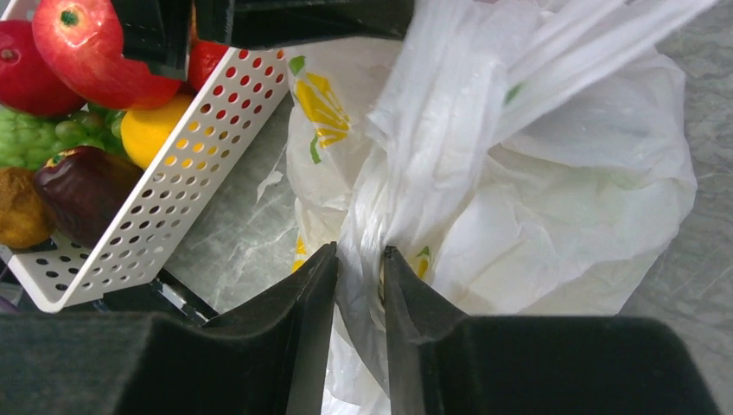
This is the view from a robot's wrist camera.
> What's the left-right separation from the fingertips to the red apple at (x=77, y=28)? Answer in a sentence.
Centering the tool tip on the red apple at (x=77, y=28) calls for a sideways translation of 16.3 cm to the left.
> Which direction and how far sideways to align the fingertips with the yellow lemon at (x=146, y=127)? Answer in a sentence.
With respect to the gripper tips, the lateral displacement of the yellow lemon at (x=146, y=127) is 16.1 cm to the left.
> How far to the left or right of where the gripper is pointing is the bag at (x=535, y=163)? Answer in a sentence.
Laterally, the bag at (x=535, y=163) lies away from the gripper tips by 7.8 cm to the right.
